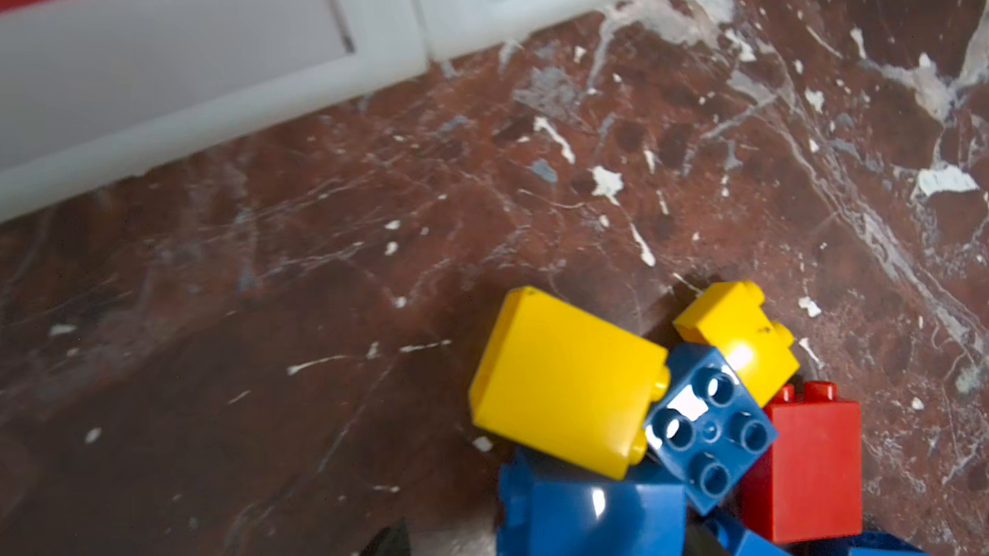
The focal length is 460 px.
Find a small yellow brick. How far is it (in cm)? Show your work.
Pixel: (738, 331)
Opposite edges: (700, 295), (791, 375)
Span in pixels = sqrt((791 - 700)**2 + (375 - 295)**2) = 121 px
Actual span ~ 3.5 cm
Distance = focal length * actual span / span in pixels = 460 * 3.5 / 121 = 13.3 cm
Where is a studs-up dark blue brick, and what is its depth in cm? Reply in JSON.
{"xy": [706, 427], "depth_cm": 12.8}
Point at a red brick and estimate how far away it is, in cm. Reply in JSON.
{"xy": [807, 472], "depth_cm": 13.9}
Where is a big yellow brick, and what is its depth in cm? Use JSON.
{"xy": [565, 387], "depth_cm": 10.8}
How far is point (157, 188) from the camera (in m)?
0.119
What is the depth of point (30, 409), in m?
0.112
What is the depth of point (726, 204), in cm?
15.2
